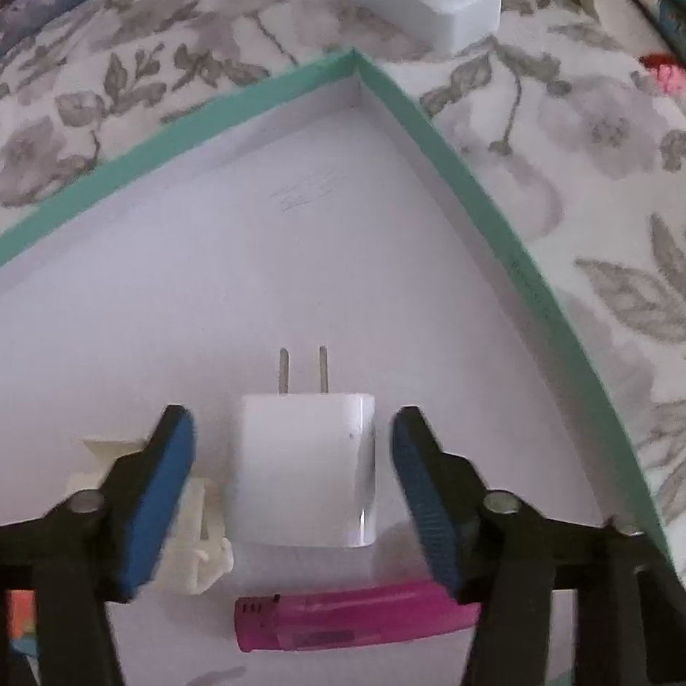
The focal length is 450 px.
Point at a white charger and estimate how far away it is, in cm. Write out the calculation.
Location: (302, 456)
Edges: (233, 446), (374, 446)
Size in pixels = 374 − 233 = 141 px
Real size ≈ 3.6 cm
Distance from the camera = focal length × real size / size in pixels = 450 × 3.6 / 141 = 11.5 cm
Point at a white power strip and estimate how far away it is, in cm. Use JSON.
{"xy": [452, 16], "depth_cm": 16.8}
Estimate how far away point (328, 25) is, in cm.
20.9
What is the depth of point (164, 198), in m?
0.186
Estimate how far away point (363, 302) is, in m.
0.152
